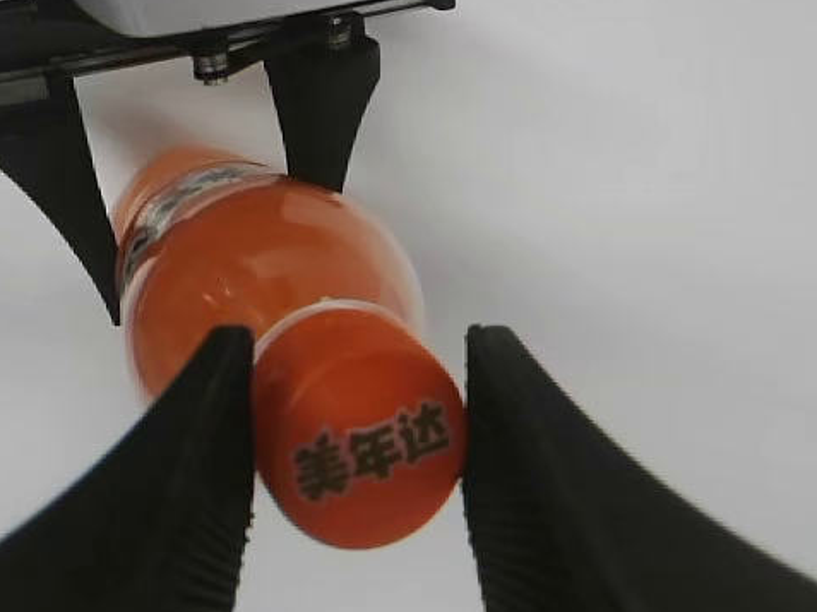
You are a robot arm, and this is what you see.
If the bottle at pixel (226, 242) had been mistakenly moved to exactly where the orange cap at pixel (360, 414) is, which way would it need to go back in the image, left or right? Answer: Left
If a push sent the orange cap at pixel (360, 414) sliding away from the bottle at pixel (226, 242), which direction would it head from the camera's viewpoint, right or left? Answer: Right
